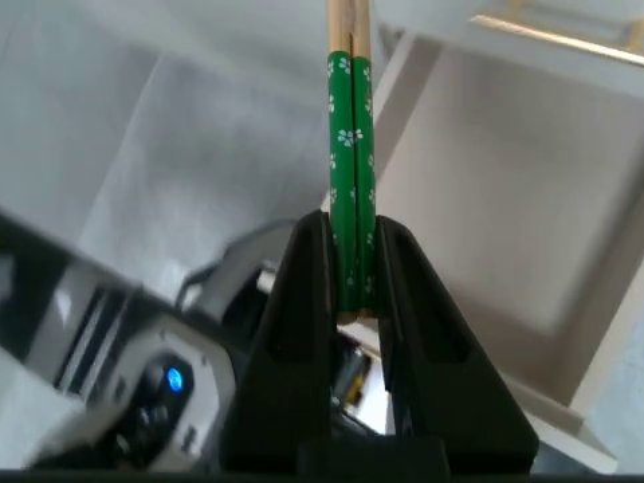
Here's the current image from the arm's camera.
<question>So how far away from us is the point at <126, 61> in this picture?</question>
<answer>In camera coordinates, the point at <126, 61> has a depth of 121.8 centimetres.</answer>
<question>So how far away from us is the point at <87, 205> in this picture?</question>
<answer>In camera coordinates, the point at <87, 205> has a depth of 133.1 centimetres.</answer>
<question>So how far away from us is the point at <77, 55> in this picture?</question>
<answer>In camera coordinates, the point at <77, 55> has a depth of 109.6 centimetres.</answer>
